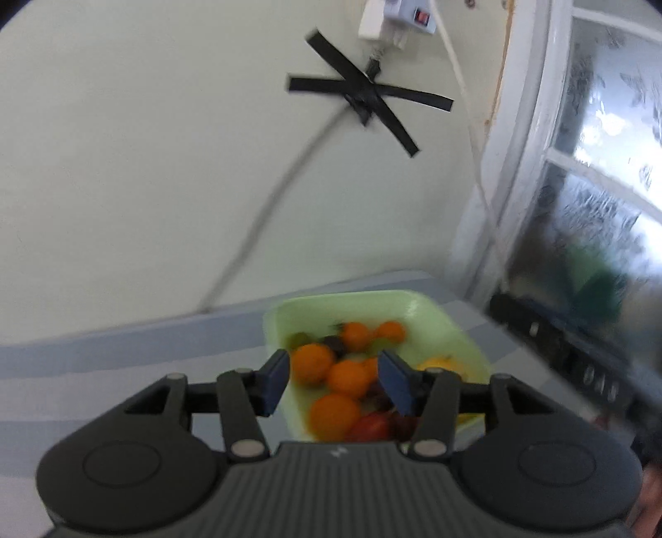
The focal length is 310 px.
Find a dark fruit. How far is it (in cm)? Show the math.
Position in the image: (334, 342)
Edges: (326, 336), (344, 355)
Span in pixels = sqrt((344 - 326)^2 + (355 - 336)^2) = 26 px
Physical span ≈ 2.4 cm
Distance from the camera = focal length * physical span / span in pixels = 310 * 2.4 / 26 = 28.6 cm
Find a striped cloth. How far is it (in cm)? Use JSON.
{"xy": [219, 340], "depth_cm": 29.8}
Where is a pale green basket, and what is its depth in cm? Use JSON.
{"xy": [433, 335], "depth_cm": 30.0}
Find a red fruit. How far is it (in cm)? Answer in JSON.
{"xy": [373, 426], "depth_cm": 18.0}
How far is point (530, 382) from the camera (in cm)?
29.1
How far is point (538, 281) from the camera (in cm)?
44.2
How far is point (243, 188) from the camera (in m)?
0.289
